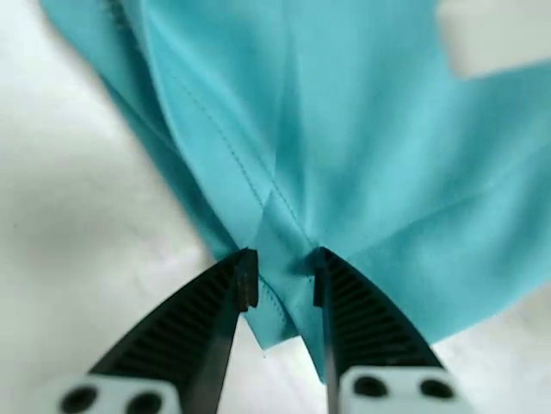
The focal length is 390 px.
Is the point at (x=41, y=111) or is the point at (x=455, y=239) the farther one from the camera?
(A) the point at (x=41, y=111)
(B) the point at (x=455, y=239)
B
How distant is the point at (x=459, y=243) from the point at (x=202, y=177)?
(A) 0.065 metres
(B) 0.030 metres
(C) 0.044 metres
(D) 0.096 metres
D
Which is the closer of the two, the point at (x=200, y=352) or the point at (x=419, y=259)?
(A) the point at (x=419, y=259)
(B) the point at (x=200, y=352)
B
How far does the camera sit from the point at (x=459, y=243)?
(A) 0.294 metres
(B) 0.145 metres
(C) 0.071 metres
(D) 0.596 metres
B
Quick one: the point at (x=186, y=378) or the point at (x=202, y=177), which is farther out from the camera?
(A) the point at (x=186, y=378)
(B) the point at (x=202, y=177)
B
